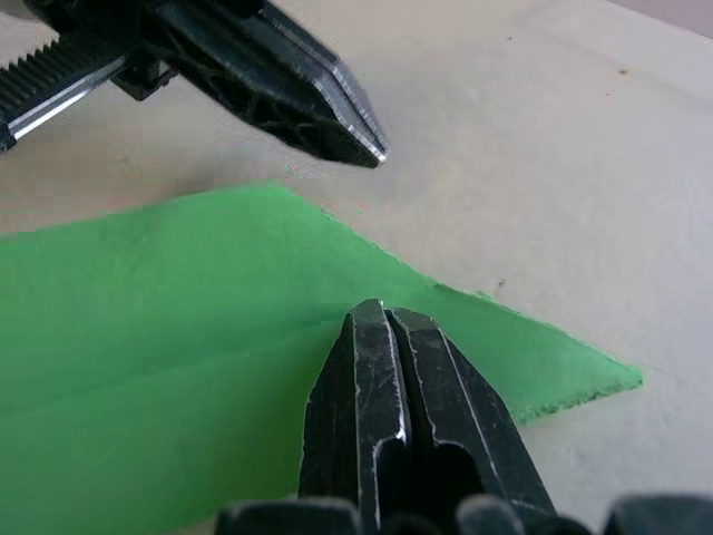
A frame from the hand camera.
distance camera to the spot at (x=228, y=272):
11.3 centimetres
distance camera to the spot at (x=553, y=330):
11.0 centimetres
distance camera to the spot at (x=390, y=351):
7.3 centimetres
